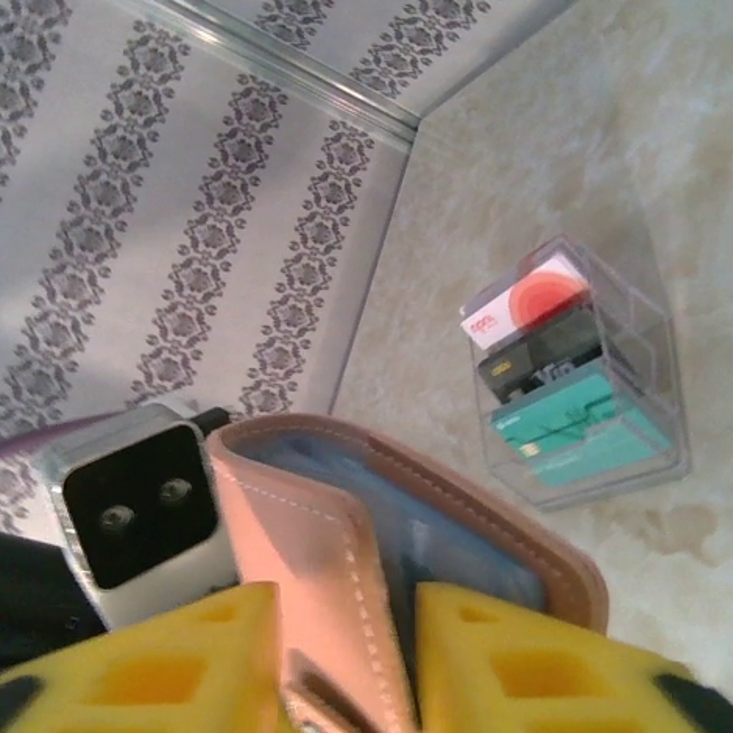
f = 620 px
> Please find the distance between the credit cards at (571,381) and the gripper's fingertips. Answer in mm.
Approx. 255 millimetres.
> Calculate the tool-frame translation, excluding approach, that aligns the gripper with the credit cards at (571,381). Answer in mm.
Right by 116 millimetres; down by 66 millimetres.
